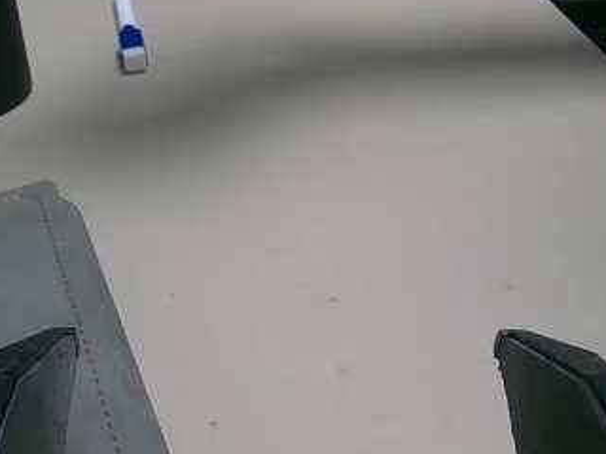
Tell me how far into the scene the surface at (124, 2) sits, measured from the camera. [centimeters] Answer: Depth: 41.5 centimeters.
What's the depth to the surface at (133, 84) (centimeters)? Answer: About 35.0 centimeters from the camera.
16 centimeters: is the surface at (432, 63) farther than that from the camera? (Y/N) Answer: Y
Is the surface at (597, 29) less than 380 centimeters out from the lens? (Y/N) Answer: Y
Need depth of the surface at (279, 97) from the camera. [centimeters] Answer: The surface at (279, 97) sits about 33.2 centimeters away.
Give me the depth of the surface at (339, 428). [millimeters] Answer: It's roughly 182 millimeters from the lens.
